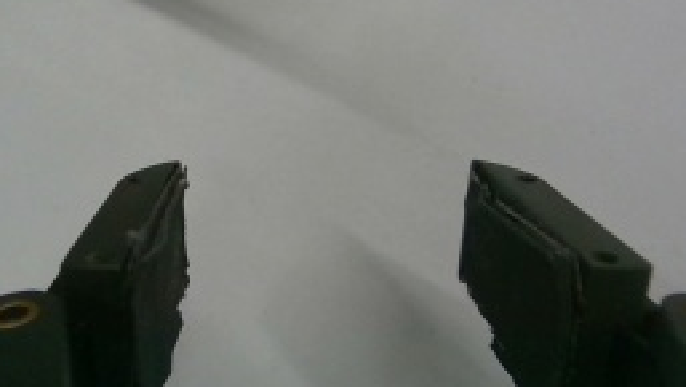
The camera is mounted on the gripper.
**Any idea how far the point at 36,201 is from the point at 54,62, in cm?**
Approx. 5.0 cm

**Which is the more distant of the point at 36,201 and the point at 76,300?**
The point at 36,201

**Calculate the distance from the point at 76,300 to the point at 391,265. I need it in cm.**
Approx. 8.1 cm

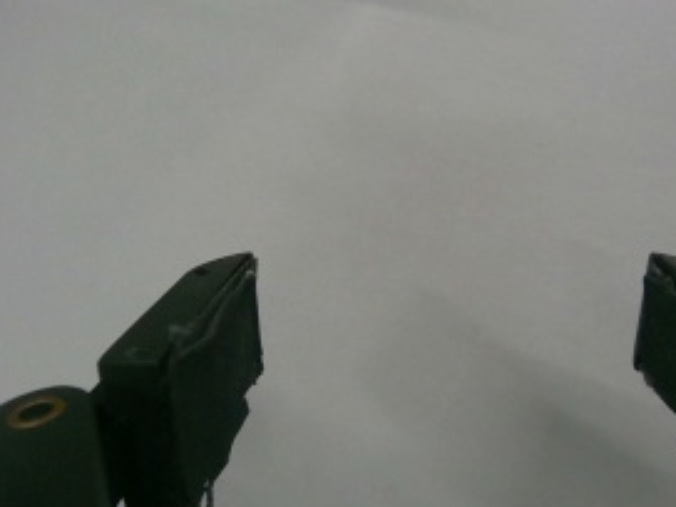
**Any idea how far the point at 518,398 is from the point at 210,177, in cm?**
Approx. 11.2 cm

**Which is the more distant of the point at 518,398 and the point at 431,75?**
The point at 431,75

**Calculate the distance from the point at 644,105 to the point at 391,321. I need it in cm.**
Approx. 10.6 cm

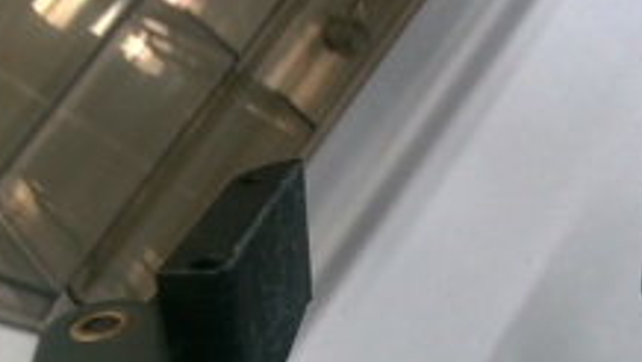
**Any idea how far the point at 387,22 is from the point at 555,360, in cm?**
Approx. 10.8 cm

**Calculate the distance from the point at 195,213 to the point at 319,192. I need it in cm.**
Approx. 3.4 cm

